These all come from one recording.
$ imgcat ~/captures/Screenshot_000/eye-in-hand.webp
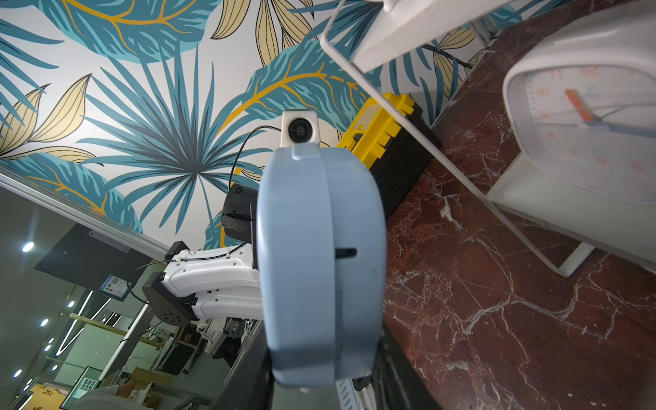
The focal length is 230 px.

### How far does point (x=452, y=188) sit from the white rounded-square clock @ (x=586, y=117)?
It's about 0.358 meters.

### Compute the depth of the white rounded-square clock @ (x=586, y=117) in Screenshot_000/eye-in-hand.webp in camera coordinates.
Looks like 0.133 meters.

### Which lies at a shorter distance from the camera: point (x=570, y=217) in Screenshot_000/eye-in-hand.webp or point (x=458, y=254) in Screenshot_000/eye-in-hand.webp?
Closer: point (x=570, y=217) in Screenshot_000/eye-in-hand.webp

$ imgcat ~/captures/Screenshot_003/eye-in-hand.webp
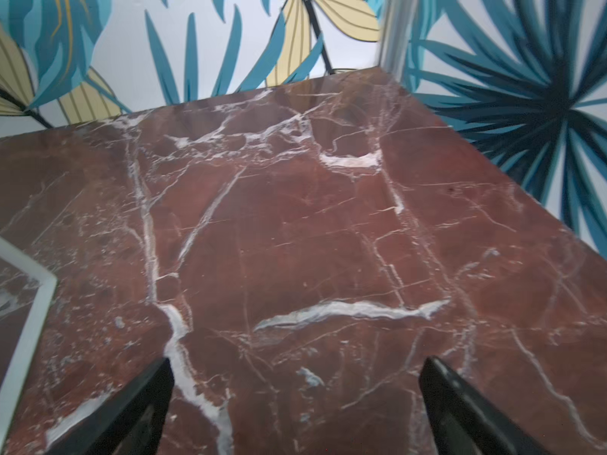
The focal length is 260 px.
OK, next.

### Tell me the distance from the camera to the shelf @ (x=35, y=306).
Somewhere near 0.181 meters.

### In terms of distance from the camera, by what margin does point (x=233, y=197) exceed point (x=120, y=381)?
Just about 0.091 meters.

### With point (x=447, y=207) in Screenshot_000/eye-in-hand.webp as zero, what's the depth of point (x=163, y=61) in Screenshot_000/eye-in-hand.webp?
0.080 meters more distance.

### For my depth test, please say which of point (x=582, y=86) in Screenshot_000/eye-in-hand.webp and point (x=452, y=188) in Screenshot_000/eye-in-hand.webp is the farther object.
That's point (x=452, y=188) in Screenshot_000/eye-in-hand.webp.

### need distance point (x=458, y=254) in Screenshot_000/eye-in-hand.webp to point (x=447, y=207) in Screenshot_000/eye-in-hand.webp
The distance is about 0.100 meters.

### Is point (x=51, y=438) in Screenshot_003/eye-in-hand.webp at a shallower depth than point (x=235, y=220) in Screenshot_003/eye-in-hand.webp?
yep

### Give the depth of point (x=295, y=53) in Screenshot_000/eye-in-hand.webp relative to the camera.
About 0.586 meters from the camera.

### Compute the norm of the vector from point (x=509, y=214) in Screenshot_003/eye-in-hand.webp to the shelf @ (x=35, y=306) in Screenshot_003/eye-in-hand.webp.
I get 0.375 meters.

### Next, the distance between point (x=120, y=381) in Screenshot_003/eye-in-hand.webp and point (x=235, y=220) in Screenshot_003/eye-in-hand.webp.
About 0.129 meters.

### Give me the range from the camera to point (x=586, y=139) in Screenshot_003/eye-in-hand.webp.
Roughly 0.224 meters from the viewpoint.

